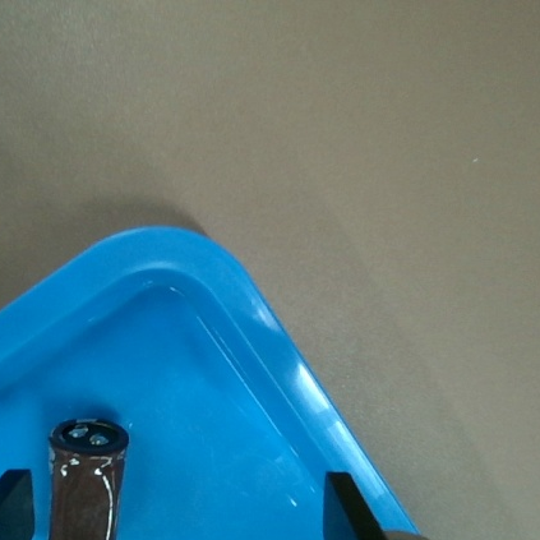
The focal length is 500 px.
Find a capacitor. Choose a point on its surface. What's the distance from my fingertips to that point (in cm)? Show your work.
Where the fingertips would meet: at (178, 499), depth ≈ 16.4 cm
Capacitor: at (87, 447), depth ≈ 17.8 cm
Forward = object depth - fingertip depth = 17.8 - 16.4 = 1.4 cm
Right of the fingertips ≈ -3.4 cm
Down from the fingertips ≈ -1.3 cm
Straight-line distance = √(forward² + right² + down²) = √(1.4² + (-3.4)² + (-1.3)²) = 3.9 cm
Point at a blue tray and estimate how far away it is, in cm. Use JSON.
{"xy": [150, 335], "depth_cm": 19.3}
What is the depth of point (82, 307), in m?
0.160
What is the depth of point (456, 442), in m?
0.217
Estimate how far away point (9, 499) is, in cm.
13.4
